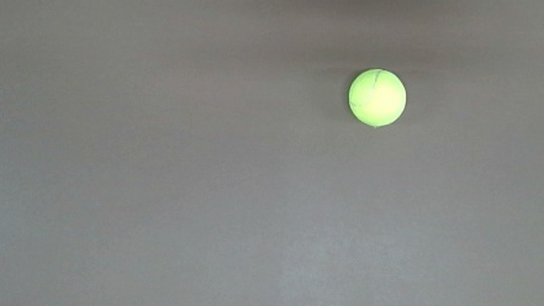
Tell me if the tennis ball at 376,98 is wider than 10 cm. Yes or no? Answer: no
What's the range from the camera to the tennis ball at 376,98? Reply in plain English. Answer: Maybe 53.0 cm.
